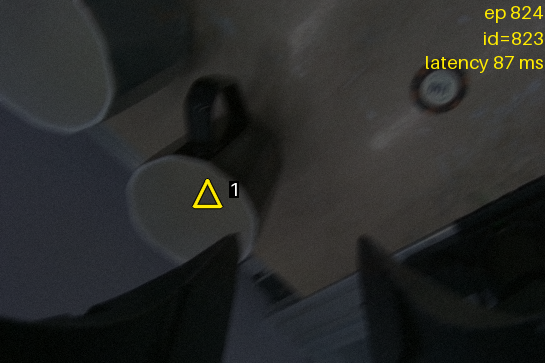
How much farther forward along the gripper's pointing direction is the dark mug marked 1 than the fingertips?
5.6 cm
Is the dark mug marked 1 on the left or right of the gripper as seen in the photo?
left
